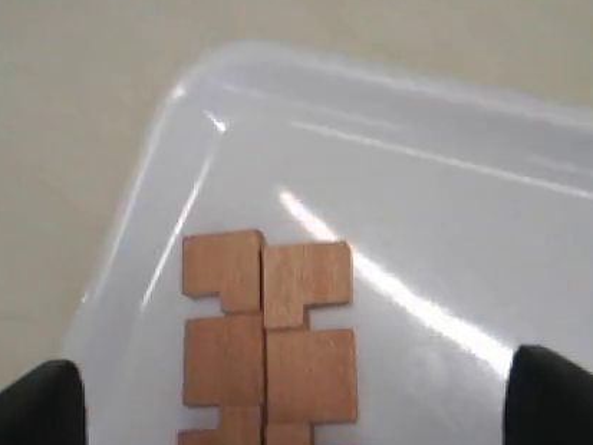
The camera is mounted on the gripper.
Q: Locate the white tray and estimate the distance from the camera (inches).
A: (498,254), 7.8 in
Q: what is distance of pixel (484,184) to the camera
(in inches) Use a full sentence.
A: In this image, the depth of pixel (484,184) is roughly 8.0 in.
